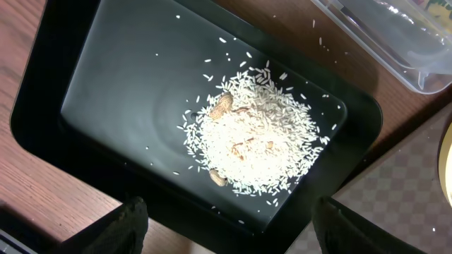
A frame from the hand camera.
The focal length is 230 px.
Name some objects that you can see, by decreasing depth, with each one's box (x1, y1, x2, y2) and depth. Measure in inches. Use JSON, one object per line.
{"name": "black tray", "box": [11, 0, 381, 253], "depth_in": 8.9}
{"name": "gray checkered placemat", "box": [287, 105, 452, 254], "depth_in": 8.8}
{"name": "white rice pile", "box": [184, 67, 323, 195], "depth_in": 8.4}
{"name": "clear plastic container", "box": [311, 0, 452, 94], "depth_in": 7.3}

